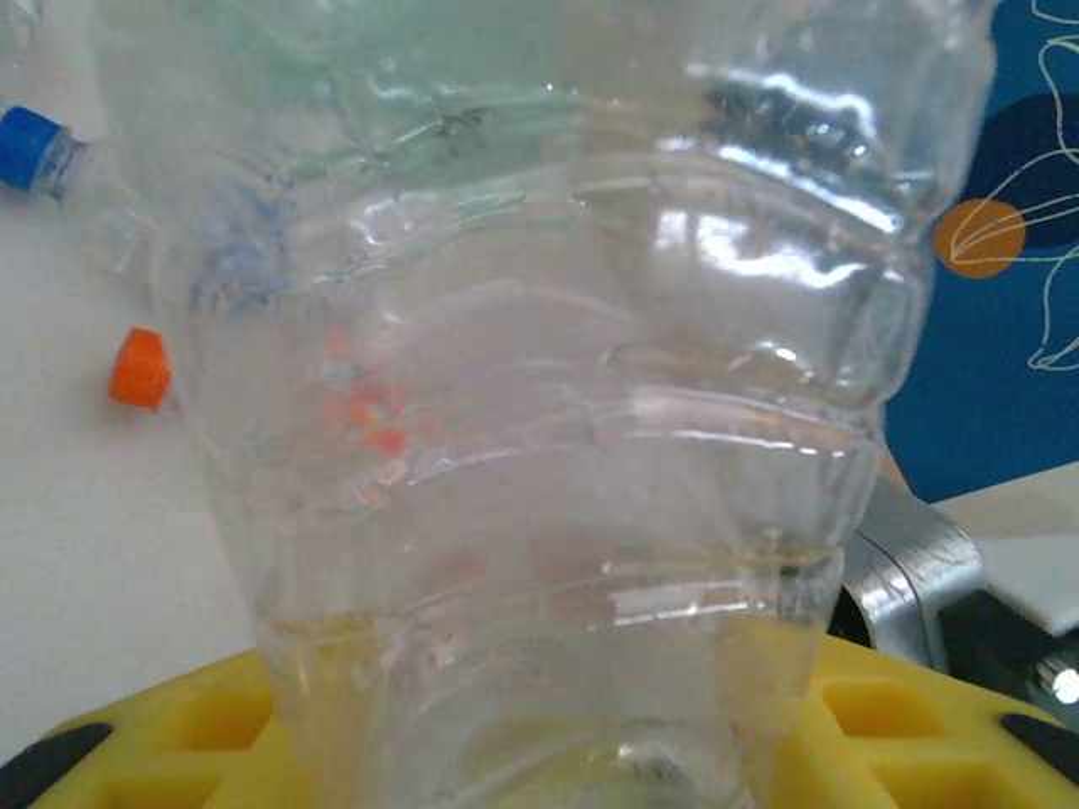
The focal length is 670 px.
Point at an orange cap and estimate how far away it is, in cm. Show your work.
Pixel: (140, 380)
Opposite edges: (134, 404), (152, 331)
Span in the image = √((152 − 134)² + (404 − 331)²) = 75 px
Real span ≈ 2.9 cm
Depth = focal length × real span / span in the image = 670 × 2.9 / 75 = 25.9 cm
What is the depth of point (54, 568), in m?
0.24
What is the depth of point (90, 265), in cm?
28.8
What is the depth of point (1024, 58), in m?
0.48
